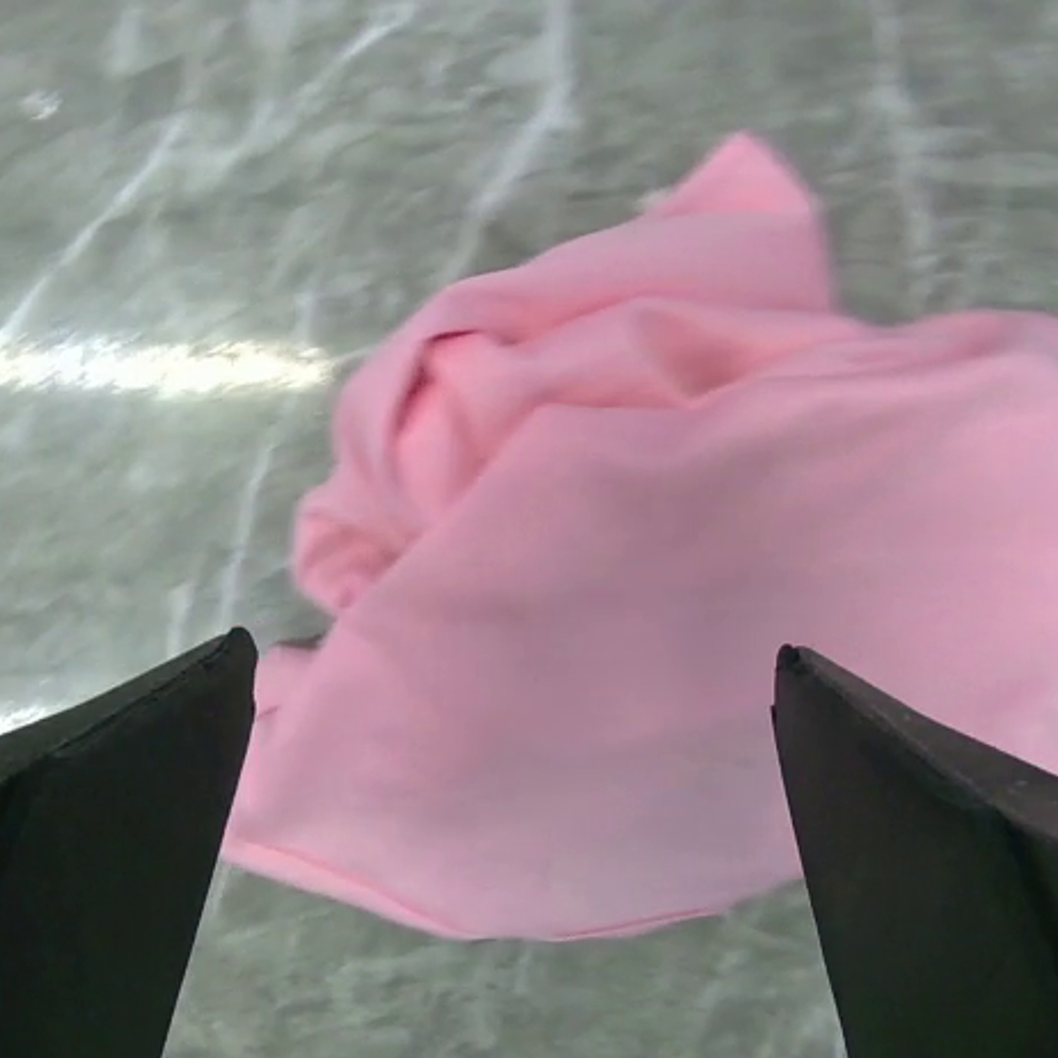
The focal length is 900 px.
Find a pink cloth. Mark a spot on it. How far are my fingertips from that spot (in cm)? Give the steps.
Where the fingertips would meet: at (513, 662), depth ≈ 14.9 cm
Pink cloth: at (635, 468), depth ≈ 22.5 cm
Forward = object depth − fingertip depth = 22.5 − 14.9 = 7.6 cm
Right of the fingertips ≈ 2.8 cm
Down from the fingertips ≈ -3.9 cm
Straight-line distance = √(forward² + right² + down²) = √(7.6² + 2.8² + (-3.9)²) = 9.0 cm
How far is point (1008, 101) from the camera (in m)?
0.30
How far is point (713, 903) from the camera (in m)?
0.28
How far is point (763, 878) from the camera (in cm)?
28.1
